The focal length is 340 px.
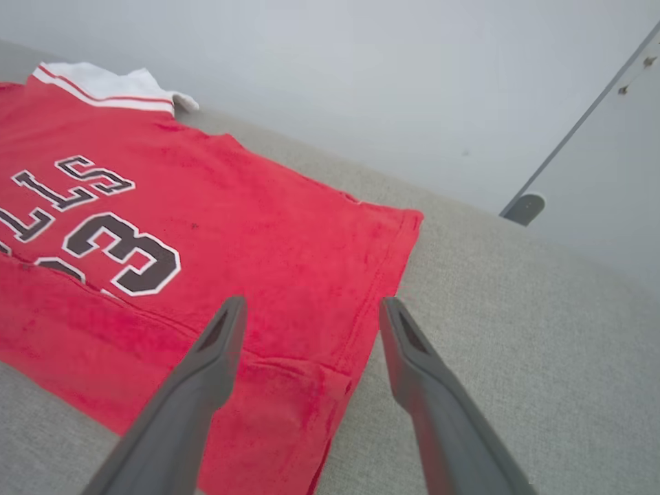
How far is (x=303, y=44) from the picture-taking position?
0.458 m

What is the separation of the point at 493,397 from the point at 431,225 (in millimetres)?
156

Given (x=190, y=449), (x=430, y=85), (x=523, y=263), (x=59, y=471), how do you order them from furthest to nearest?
(x=430, y=85) > (x=523, y=263) > (x=59, y=471) > (x=190, y=449)

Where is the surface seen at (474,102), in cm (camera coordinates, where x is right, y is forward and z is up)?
(19.1, 45.9, 19.3)

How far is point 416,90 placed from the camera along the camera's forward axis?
466mm

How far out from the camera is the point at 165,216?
0.848 feet

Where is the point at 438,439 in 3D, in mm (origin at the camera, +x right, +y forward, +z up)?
(21, 66, -37)

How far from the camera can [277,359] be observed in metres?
0.213

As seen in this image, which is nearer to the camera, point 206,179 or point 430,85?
point 206,179

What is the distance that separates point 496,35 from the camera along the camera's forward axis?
40.0cm

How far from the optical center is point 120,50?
1.732ft

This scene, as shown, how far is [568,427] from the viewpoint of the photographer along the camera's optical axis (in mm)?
238

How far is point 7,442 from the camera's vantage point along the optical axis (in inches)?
6.53

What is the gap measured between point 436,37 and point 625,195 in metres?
0.401

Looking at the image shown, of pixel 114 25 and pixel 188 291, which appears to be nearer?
pixel 188 291

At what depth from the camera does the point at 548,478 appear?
8.50 inches

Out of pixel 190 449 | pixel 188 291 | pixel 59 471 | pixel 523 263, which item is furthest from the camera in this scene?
pixel 523 263

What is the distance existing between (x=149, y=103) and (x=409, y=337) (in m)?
0.357

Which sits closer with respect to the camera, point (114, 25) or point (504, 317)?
point (504, 317)

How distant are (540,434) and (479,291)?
10.9cm

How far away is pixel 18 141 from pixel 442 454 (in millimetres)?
386

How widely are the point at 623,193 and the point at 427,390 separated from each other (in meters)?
0.657

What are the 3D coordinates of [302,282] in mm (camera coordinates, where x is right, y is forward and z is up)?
(-21, 252, -26)
